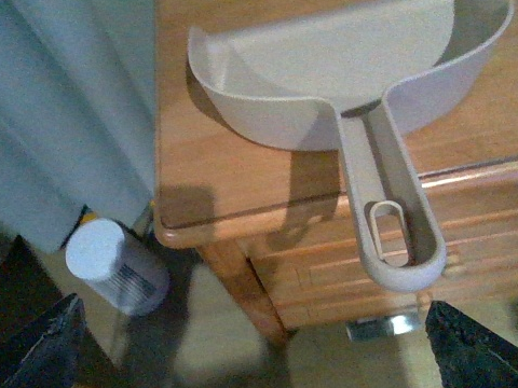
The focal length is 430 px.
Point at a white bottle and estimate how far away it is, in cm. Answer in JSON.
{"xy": [114, 266], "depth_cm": 70.9}
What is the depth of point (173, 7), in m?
0.45
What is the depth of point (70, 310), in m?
0.09
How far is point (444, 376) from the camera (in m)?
0.10
